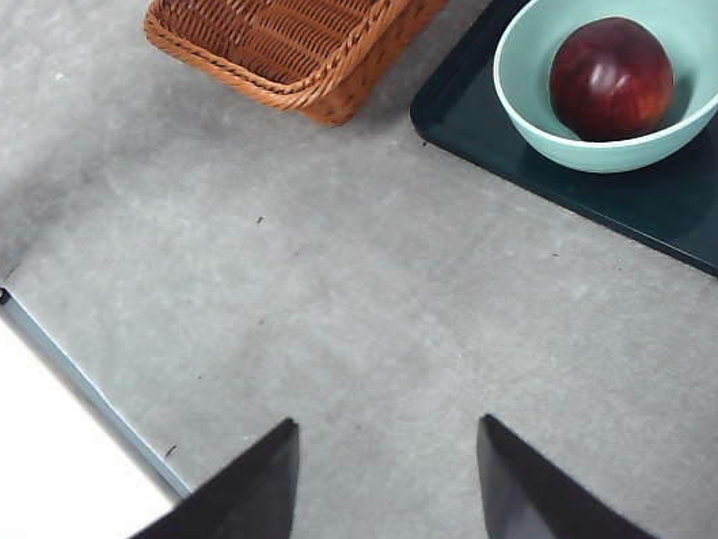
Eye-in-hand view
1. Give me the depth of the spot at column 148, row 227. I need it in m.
0.451
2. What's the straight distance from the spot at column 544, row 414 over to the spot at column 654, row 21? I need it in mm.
218
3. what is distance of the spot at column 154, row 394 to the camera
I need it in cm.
38.4
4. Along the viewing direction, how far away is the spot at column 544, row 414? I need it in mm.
297
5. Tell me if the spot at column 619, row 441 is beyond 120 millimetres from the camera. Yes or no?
yes
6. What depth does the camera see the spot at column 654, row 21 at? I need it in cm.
32.9
